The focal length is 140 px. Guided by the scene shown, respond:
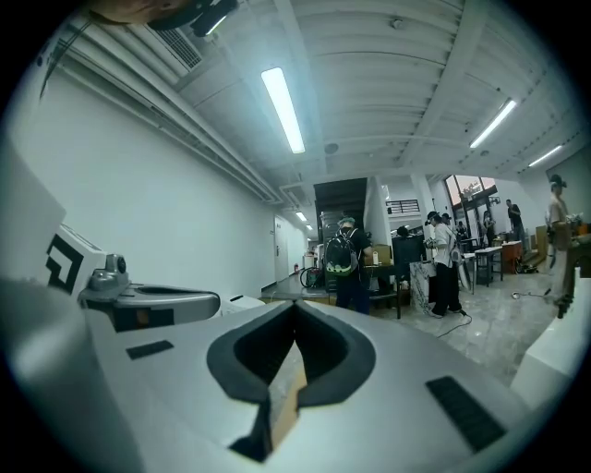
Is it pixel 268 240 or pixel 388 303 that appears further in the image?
pixel 268 240

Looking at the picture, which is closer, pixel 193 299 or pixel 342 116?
pixel 193 299

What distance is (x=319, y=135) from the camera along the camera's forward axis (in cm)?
159.6

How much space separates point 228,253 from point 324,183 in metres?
2.40

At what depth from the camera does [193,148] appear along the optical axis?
1.32 m

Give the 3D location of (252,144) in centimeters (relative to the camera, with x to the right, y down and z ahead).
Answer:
(-65.2, -139.8, 189.6)

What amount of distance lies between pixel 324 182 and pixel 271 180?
1154mm

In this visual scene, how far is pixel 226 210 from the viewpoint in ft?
7.00

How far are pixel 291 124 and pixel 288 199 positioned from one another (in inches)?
86.53

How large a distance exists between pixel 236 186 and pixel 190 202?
3.615 ft

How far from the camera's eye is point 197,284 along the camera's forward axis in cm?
144.2

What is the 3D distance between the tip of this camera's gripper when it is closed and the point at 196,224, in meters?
1.91

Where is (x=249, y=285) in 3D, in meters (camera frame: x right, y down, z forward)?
(-0.854, 0.980, 2.498)

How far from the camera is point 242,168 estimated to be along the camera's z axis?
2.02 m

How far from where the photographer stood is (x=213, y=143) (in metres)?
1.42

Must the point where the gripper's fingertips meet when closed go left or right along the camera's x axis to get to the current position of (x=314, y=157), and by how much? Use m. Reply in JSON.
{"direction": "right", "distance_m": 0.366}

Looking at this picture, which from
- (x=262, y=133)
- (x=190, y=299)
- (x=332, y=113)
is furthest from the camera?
(x=262, y=133)

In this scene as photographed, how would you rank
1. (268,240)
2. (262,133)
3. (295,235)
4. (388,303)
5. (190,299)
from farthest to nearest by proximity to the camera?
(295,235), (268,240), (388,303), (262,133), (190,299)

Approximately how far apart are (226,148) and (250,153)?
671mm

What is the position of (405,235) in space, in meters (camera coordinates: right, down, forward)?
(2.233, 0.011, 2.363)

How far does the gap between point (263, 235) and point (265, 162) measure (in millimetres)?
1646

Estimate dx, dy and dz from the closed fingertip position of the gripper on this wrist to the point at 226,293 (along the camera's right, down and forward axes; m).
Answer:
(-1.018, 0.835, 1.785)

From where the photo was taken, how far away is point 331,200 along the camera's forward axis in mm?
3368

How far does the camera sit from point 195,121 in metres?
0.99

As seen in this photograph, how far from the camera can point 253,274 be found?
2.68m

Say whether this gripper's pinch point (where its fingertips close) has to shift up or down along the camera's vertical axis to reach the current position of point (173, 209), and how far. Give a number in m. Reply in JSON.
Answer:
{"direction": "up", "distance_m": 0.335}

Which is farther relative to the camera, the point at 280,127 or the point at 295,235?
the point at 295,235
